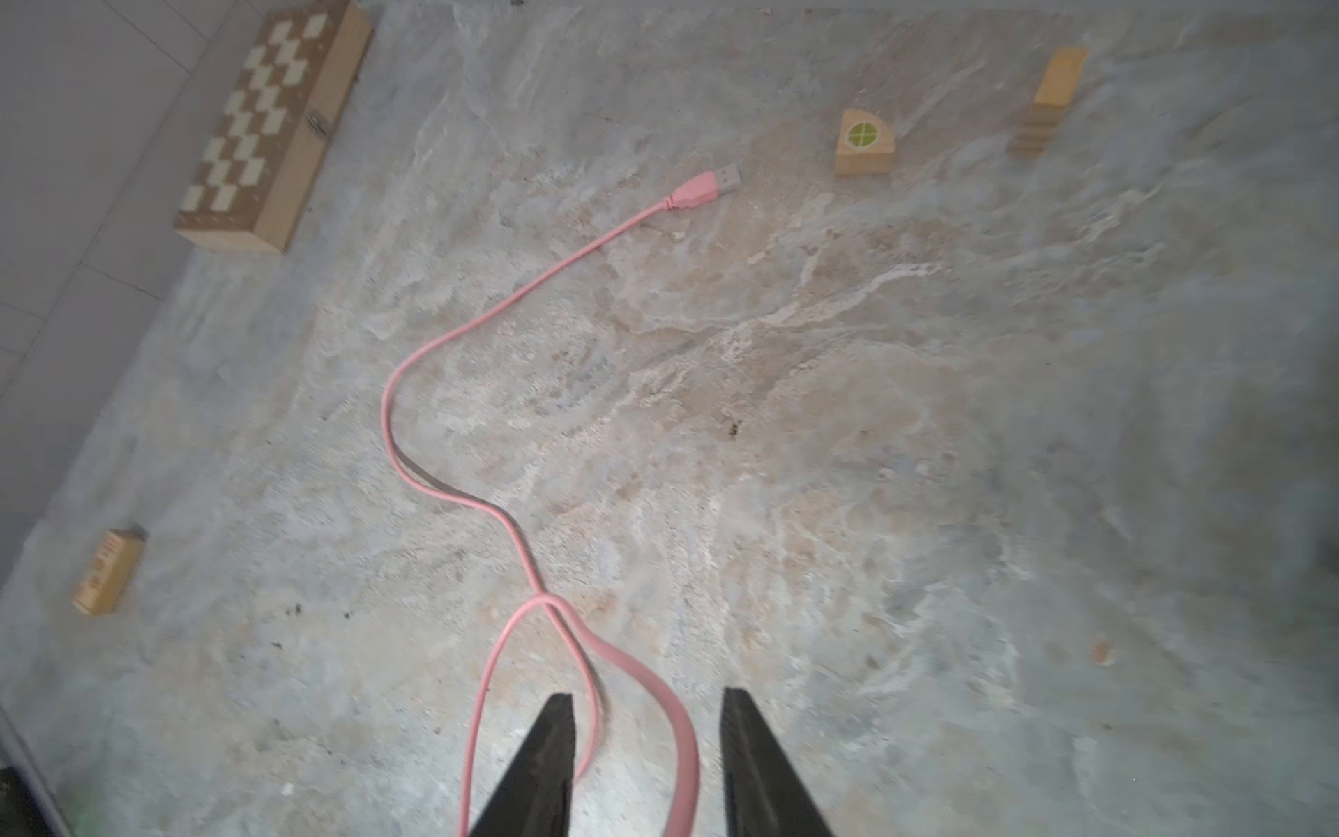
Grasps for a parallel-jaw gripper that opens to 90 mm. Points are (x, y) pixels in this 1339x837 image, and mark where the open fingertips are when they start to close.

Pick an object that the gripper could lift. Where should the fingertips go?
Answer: [[1001, 112], [1083, 123]]

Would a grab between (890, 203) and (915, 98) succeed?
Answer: No

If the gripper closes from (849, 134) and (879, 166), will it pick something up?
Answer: No

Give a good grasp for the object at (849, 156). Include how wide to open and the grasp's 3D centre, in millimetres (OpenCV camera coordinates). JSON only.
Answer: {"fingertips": [[819, 151], [914, 144]], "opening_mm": 51, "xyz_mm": [128, -164, 273]}

